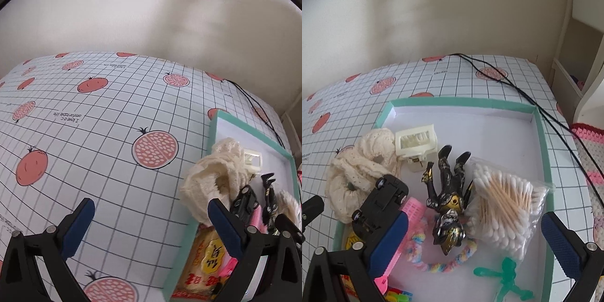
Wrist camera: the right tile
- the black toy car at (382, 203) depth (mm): 141
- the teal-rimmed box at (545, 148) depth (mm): 167
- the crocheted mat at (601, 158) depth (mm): 181
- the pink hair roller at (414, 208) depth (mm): 145
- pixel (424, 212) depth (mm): 150
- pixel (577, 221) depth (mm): 136
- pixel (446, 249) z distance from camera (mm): 121
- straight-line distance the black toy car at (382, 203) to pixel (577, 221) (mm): 221
